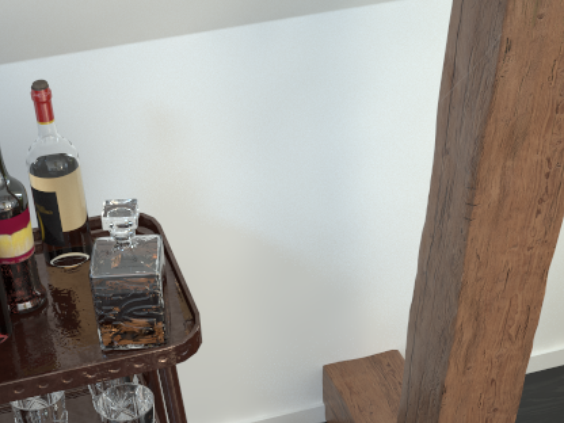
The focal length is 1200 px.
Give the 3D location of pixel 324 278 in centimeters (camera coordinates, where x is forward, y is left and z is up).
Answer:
(246, -9, -14)

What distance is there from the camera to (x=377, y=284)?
2509 millimetres

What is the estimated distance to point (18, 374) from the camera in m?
1.71

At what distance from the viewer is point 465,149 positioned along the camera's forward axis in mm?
1649

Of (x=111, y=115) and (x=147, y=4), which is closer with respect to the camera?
(x=147, y=4)

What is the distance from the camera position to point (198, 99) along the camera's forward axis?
7.13 ft

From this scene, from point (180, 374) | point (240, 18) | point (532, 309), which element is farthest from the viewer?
point (180, 374)

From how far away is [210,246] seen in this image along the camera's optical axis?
2335mm

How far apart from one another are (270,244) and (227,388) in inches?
14.0

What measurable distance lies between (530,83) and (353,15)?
0.69 meters

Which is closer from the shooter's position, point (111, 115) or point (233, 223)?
point (111, 115)

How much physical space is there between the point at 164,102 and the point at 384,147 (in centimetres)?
45

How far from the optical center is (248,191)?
2300 millimetres

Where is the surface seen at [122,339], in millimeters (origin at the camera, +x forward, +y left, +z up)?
(1738, 232, -186)

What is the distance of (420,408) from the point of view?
2.03 metres

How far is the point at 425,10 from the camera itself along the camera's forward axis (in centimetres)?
222

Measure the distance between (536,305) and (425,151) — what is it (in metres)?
0.60

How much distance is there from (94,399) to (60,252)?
11.6 inches

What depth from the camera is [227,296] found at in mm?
2405

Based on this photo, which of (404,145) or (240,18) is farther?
(404,145)

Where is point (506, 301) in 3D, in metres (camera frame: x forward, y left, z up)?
(1.82, -0.34, -0.14)

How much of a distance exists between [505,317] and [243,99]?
655 millimetres

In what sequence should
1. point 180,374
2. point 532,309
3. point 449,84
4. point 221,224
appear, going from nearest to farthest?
point 449,84
point 532,309
point 221,224
point 180,374
